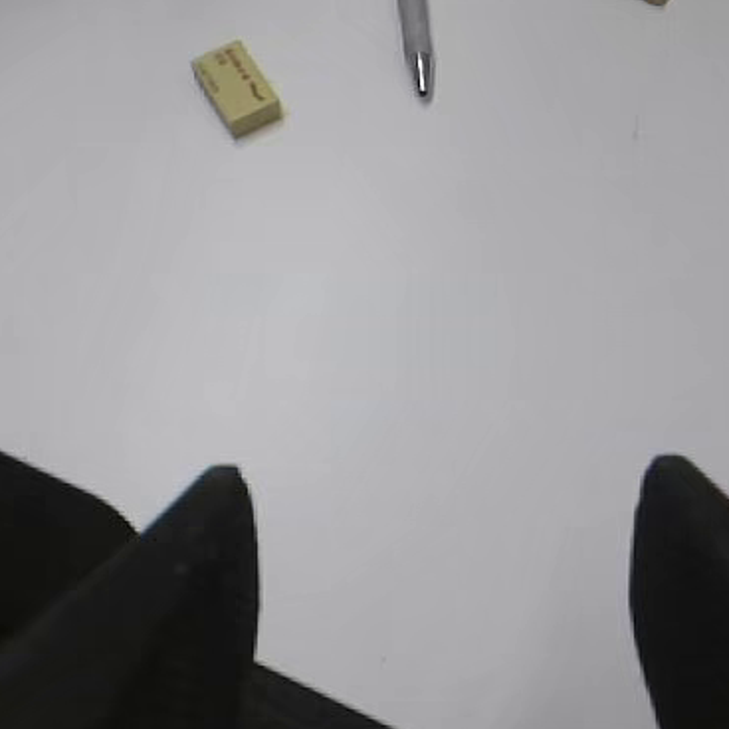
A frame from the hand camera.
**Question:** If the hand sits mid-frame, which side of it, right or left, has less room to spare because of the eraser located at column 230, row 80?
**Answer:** left

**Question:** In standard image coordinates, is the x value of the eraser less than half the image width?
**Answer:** yes

